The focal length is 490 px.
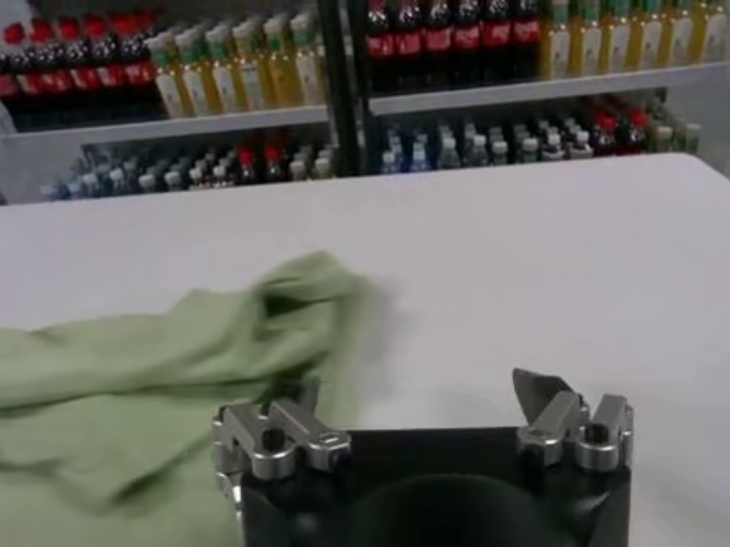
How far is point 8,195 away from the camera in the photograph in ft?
4.767

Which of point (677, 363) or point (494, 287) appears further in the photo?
point (494, 287)

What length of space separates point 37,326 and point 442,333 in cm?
33.9

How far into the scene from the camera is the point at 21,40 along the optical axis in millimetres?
1307

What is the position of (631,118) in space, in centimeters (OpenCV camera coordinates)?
(72.4, -42.3, 128.3)

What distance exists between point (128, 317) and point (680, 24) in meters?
1.318

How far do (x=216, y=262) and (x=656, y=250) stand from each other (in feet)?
1.306

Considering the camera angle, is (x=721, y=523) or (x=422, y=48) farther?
(x=422, y=48)

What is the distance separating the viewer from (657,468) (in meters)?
0.239

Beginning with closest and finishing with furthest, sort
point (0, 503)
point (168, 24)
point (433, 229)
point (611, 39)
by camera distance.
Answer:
1. point (0, 503)
2. point (433, 229)
3. point (611, 39)
4. point (168, 24)

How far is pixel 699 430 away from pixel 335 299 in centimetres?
25.2

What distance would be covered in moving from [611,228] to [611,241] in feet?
0.081

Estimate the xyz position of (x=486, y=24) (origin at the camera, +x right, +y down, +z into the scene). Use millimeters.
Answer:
(291, -591, 1151)

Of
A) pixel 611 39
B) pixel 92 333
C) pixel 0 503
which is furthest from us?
pixel 611 39

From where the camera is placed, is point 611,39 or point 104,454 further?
point 611,39

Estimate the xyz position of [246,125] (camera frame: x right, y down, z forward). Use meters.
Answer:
(-0.302, -0.379, 1.298)

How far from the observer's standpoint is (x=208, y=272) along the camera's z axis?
0.469 metres

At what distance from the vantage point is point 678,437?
0.826 feet

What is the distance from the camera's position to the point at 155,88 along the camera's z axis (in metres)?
1.307

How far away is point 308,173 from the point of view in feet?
4.575

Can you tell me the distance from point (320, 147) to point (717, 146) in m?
1.118

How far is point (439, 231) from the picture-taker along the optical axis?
47.6 centimetres

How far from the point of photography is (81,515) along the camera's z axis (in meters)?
0.269
